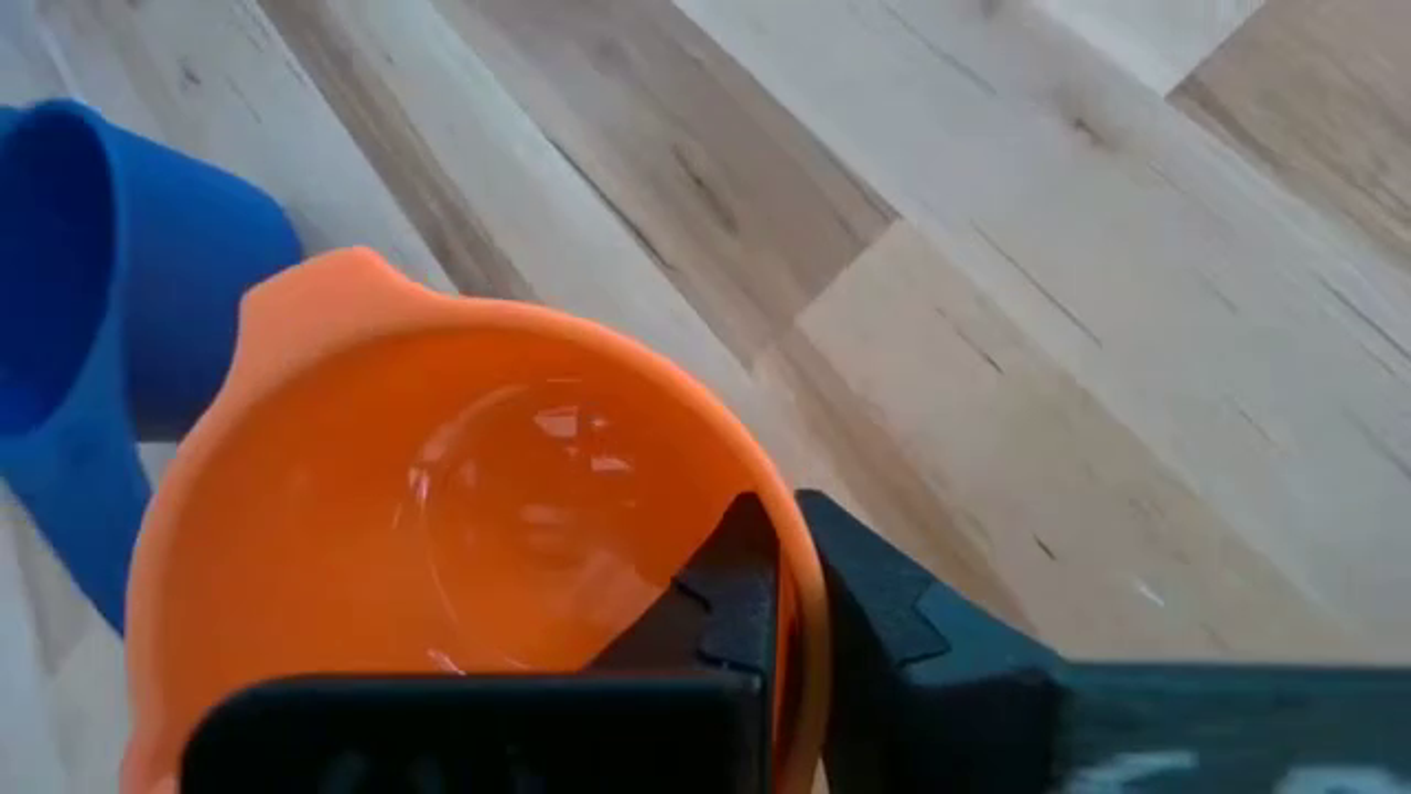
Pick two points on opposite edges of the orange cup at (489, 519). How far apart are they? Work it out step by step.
True size: about 8.0 cm
Edge pixels: (143, 521), (800, 519)
Apparent size = sqrt((800 - 143)^2 + (521 - 519)^2) = 657 px
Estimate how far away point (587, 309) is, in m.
0.168
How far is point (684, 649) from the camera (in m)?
0.061
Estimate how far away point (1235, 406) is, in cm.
11.5
